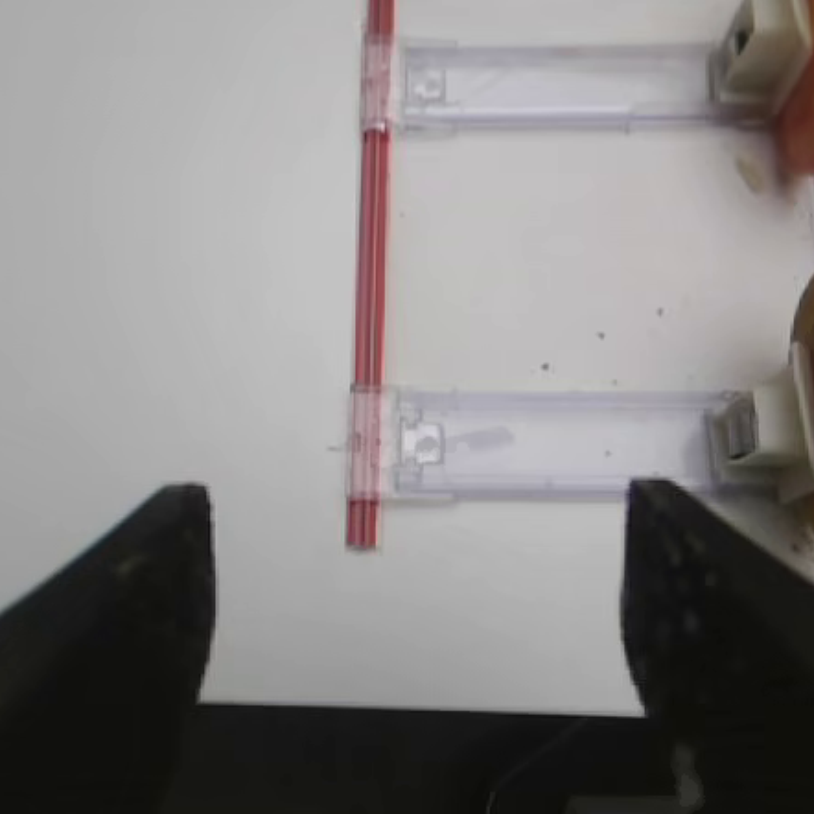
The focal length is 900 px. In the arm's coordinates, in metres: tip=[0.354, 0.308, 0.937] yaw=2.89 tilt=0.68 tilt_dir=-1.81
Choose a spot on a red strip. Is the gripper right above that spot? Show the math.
Red strip: pixel (380, 15)
Spot straight below the gripper: (421, 593)
Error right in the picture ≈ -0.014 m
Error up in the picture ≈ 0.222 m
Picture right, in the arm's axes = (cos(yaw), sin(yaw)) = (cos(2.89), sin(2.89)) = (-0.969, 0.249)
Picture up, in the arm's axes = (-sin(yaw), cos(yaw)) = (-0.249, -0.969)
Move = error right × picture right + error up × picture up = -0.014 × (-0.969, 0.249) + 0.222 × (-0.249, -0.969) = (-0.042, -0.219) m
New position = tip + move = (0.354, 0.308) + (-0.042, -0.219) = (0.312, 0.089) m
Length of the move = √((-0.042)² + (-0.219)²) = 0.223 m
Lined up (within 0.02 m)? 0.223 ≥ 0.02, so no
